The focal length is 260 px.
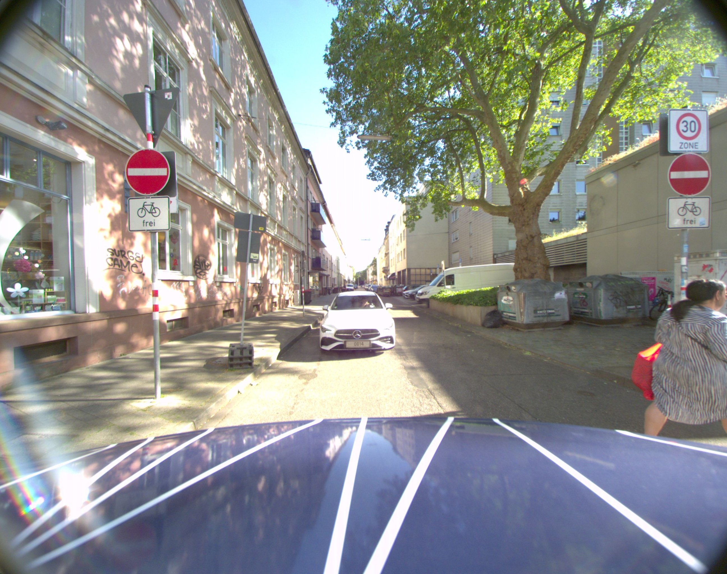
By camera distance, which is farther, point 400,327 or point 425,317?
point 425,317

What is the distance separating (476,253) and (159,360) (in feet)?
92.7

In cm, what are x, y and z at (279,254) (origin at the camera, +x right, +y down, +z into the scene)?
(-507, -209, 1521)

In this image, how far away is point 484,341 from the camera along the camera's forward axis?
785 centimetres

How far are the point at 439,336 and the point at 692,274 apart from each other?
5.57m

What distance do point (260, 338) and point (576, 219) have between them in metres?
29.6

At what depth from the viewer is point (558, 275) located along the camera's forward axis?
17.6 metres

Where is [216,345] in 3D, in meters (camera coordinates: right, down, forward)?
(-3.84, 1.45, 6.61)

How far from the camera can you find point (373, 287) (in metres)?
49.0

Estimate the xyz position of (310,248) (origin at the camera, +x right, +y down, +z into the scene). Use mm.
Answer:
(-5309, -4026, 25035)

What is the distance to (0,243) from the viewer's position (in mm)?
3562

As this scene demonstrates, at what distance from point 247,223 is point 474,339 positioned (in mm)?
7171

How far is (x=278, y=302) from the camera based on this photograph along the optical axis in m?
14.7

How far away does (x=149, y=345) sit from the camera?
18.6 ft

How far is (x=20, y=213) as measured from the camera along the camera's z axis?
378 cm

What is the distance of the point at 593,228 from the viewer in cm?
1390

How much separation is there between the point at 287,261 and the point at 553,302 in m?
14.4

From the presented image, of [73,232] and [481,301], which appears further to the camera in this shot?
[481,301]

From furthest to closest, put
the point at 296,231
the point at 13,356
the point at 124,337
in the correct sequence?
the point at 296,231 > the point at 124,337 > the point at 13,356

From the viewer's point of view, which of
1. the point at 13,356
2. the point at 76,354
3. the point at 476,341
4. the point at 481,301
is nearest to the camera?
the point at 13,356

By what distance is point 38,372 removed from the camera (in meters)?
3.82

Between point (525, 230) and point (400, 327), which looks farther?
point (525, 230)

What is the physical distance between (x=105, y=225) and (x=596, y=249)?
769 inches
